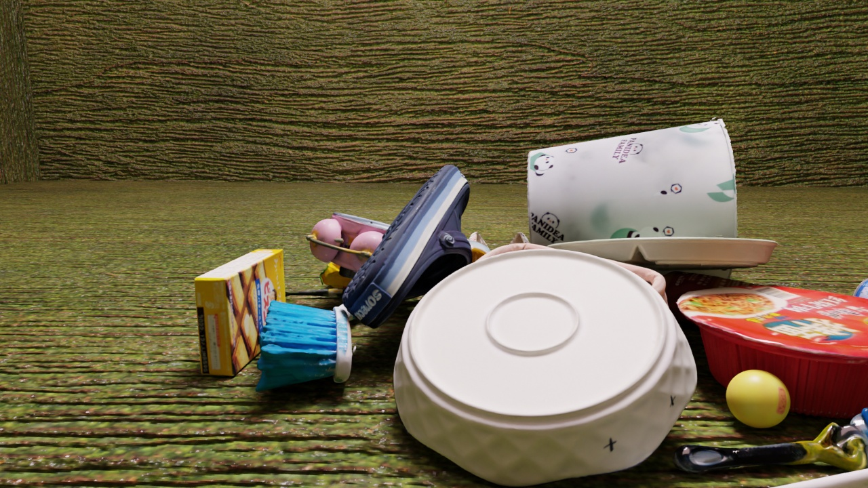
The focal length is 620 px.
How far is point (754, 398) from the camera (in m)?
0.419
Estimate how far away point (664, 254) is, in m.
0.652
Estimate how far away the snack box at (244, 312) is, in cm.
58.8
